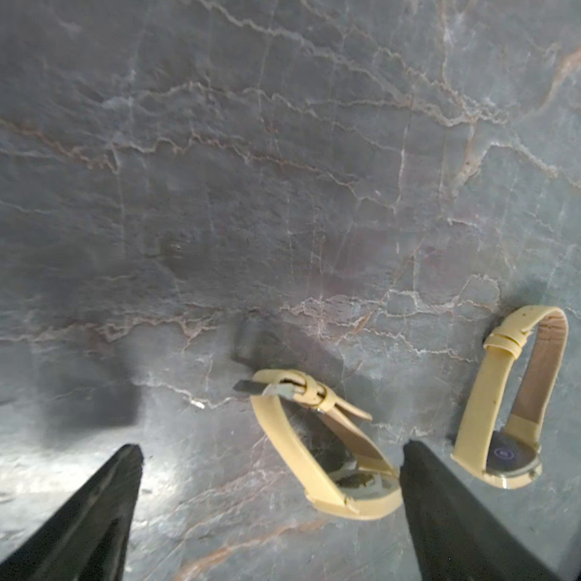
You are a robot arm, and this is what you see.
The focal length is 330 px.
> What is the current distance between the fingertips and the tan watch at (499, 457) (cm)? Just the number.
14
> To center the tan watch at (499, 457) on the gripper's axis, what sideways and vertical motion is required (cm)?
12 to the right and 6 down
